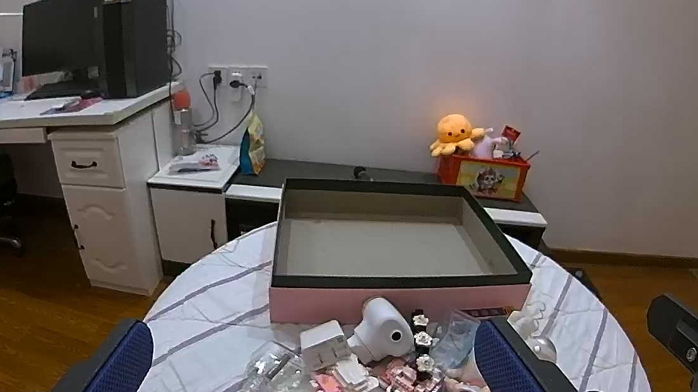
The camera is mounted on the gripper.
> If a photographer sorted just the white adapter seen at (323, 342) and the monitor seen at (67, 40) into near and far layers, would the white adapter seen at (323, 342) go in the background or the foreground?
The foreground.
> Sweeping the gripper from the image's left edge toward its right edge, which object does it meet first, the monitor seen at (67, 40) or the white adapter seen at (323, 342)?
The monitor.
> If you numbered the monitor seen at (67, 40) and the white adapter seen at (323, 342) from left to right, which would get number 1: the monitor seen at (67, 40) or the white adapter seen at (323, 342)?
The monitor.
